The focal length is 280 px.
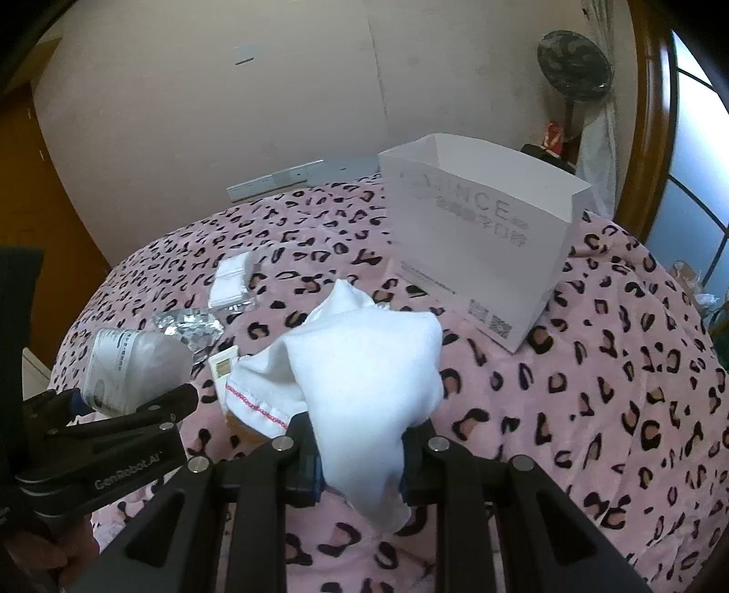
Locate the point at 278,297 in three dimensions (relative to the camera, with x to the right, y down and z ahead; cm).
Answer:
(-11.4, -2.5, 38.6)

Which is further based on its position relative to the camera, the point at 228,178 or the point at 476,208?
the point at 228,178

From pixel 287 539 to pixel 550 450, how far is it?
0.847 ft

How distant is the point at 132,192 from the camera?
108.7 centimetres

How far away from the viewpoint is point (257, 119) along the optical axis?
96.8 centimetres

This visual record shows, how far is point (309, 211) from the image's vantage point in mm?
570

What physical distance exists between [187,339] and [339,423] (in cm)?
33.3

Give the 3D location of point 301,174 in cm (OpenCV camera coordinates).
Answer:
(-27.4, -66.8, 119.7)

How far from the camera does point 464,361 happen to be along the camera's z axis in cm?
27.6

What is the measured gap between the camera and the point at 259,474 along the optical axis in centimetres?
6.3

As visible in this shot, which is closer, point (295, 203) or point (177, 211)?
point (295, 203)

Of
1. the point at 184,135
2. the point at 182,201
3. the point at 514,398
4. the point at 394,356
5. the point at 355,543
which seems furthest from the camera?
the point at 182,201

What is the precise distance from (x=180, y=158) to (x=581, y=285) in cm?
159.1

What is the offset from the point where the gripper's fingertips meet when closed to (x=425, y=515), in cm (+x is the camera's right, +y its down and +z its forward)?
(5.7, 13.7, 6.5)

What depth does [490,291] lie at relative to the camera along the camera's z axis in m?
0.256

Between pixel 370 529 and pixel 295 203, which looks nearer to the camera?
pixel 370 529

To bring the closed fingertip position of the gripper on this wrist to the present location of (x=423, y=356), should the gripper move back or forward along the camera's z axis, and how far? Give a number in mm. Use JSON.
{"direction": "back", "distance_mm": 41}

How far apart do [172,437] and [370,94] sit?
1.315 m

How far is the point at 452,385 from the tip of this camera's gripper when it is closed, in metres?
0.167

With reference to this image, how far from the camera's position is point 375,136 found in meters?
1.089

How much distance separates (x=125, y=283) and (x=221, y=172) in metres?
0.845

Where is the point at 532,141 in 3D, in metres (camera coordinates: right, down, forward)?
(0.912, -0.917, 1.053)

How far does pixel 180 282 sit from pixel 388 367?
54.5 centimetres

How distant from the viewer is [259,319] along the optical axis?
363 mm

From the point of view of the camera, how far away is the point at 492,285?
24.9 cm

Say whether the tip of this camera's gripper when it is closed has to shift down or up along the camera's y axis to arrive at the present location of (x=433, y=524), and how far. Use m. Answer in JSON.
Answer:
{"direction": "down", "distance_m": 0.145}

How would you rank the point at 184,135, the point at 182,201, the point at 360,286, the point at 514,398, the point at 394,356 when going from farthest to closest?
the point at 182,201
the point at 184,135
the point at 360,286
the point at 514,398
the point at 394,356
